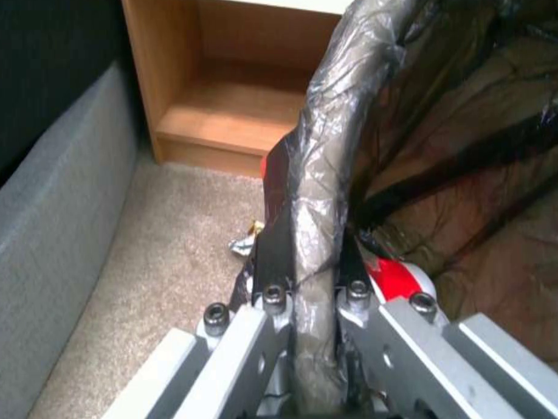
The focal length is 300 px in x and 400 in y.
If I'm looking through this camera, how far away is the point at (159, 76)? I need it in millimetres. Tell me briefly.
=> Roughly 598 millimetres from the viewpoint.
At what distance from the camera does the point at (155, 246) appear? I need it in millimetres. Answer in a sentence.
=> The depth is 541 millimetres.
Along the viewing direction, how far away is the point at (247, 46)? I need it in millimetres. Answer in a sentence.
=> The depth is 784 millimetres.
